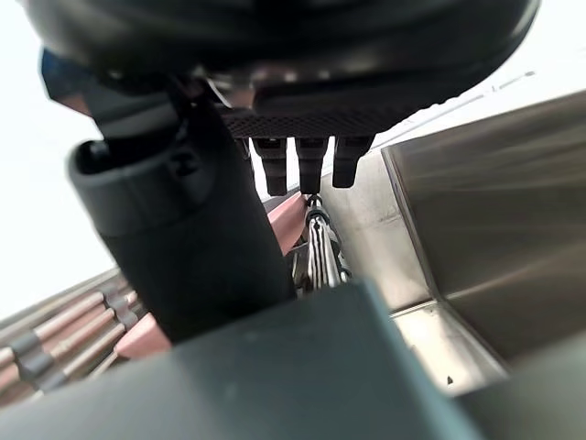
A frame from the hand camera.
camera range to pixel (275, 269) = 62 millimetres
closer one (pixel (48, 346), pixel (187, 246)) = pixel (187, 246)
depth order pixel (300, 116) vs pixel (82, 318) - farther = pixel (82, 318)
